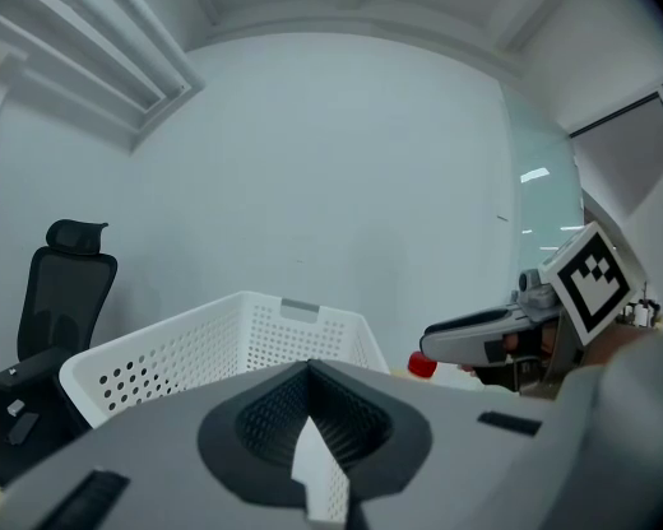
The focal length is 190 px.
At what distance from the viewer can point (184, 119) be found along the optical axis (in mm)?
789

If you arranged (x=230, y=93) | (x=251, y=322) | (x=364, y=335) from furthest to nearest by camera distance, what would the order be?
(x=230, y=93) → (x=251, y=322) → (x=364, y=335)

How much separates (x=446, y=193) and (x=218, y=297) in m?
1.24

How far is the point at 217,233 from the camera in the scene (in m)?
0.83

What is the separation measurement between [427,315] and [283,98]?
1.34m

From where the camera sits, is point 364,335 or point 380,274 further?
point 380,274

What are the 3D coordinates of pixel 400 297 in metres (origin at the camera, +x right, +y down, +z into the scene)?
(0.324, 0.150, 0.874)

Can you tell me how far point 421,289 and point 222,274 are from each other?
951mm

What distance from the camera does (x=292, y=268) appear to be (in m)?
0.85

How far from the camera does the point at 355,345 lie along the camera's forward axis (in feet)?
1.15

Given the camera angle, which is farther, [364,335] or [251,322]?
[251,322]

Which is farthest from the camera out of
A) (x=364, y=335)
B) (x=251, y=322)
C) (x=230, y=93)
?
(x=230, y=93)

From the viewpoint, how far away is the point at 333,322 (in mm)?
375

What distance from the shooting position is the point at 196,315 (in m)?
0.24

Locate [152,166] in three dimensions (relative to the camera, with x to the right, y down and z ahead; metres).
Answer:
(-1.051, -0.605, 0.787)

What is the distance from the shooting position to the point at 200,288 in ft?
2.72

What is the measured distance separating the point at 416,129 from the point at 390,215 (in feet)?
1.68

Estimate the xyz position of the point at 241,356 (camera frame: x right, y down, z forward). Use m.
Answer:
(-0.191, 0.200, 0.366)

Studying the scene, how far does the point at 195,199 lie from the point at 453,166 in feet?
4.41

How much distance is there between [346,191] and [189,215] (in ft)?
2.62

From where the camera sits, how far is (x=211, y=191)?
81.7cm

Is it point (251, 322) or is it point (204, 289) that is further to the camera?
point (204, 289)

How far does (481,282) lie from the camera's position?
90.1 centimetres
